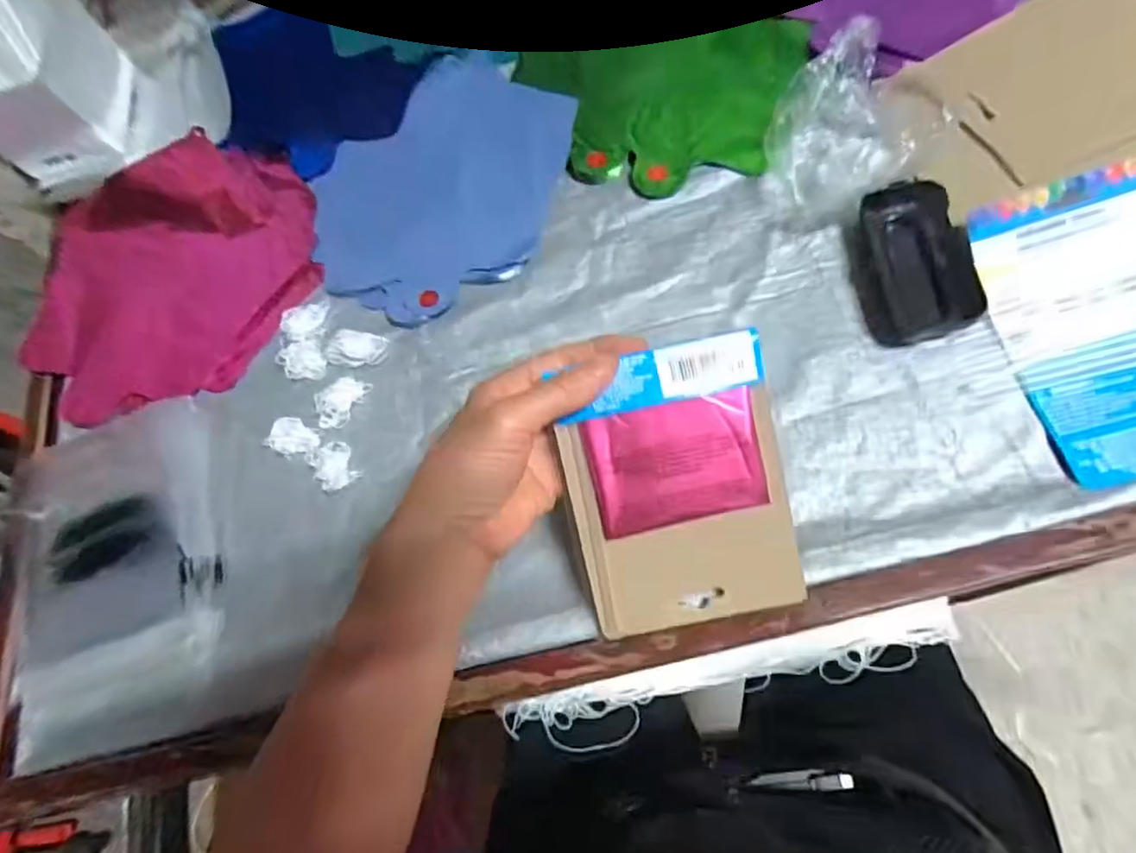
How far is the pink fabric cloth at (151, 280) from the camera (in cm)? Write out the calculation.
Opposite edges: (45, 280), (321, 280)
Physical span ≈ 23.7 cm
Span in the image = 321 - 45 = 276 px
Focal length ≈ 620 px
Distance = focal length × physical span / span in the image = 620 × 23.7 / 276 = 53.2 cm
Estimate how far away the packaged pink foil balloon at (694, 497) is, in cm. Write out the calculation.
Opposite edges: (652, 405), (694, 624)
Physical span ≈ 12.0 cm
Span in the image = √((694 - 652)² + (624 - 405)²) = 223 px
Distance = focal length × physical span / span in the image = 620 × 12.0 / 223 = 33.4 cm
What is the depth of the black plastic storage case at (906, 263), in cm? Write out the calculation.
Opposite edges: (890, 185), (934, 339)
Physical span ≈ 10.7 cm
Span in the image = √((934 - 890)² + (339 - 185)²) = 160 px
Distance = focal length × physical span / span in the image = 620 × 10.7 / 160 = 41.5 cm
